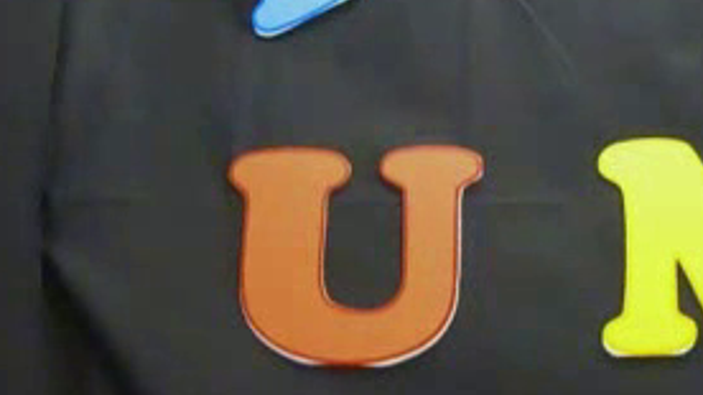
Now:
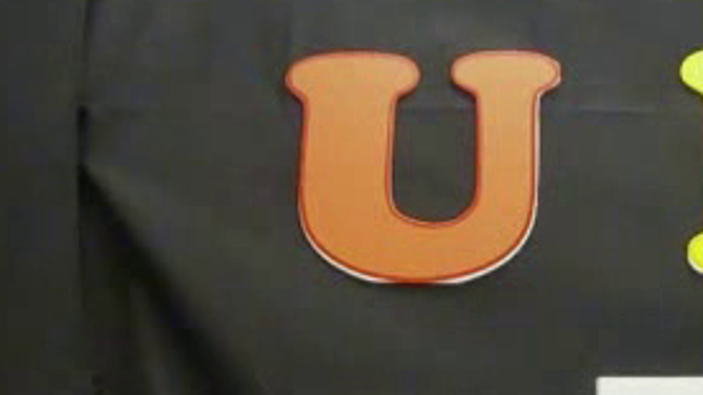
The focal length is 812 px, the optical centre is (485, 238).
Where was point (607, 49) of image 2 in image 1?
[529, 142]
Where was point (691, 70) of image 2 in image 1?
[608, 161]
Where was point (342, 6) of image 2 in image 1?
[282, 102]
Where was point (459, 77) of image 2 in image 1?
[388, 172]
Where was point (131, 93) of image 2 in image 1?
[87, 180]
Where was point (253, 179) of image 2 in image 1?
[199, 266]
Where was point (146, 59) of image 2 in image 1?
[101, 149]
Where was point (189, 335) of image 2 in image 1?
out of view
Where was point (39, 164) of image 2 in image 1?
[2, 246]
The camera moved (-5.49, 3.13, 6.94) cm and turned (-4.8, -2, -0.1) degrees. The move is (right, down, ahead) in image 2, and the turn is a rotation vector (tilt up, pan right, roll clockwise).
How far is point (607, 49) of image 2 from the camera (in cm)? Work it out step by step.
Same point in image 1: (529, 142)
Lens distortion: too large to triangulate
Depth by eye: about 93.6 cm
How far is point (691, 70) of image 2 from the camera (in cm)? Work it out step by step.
Same point in image 1: (608, 161)
Lens distortion: too large to triangulate
Depth by eye: about 91.7 cm
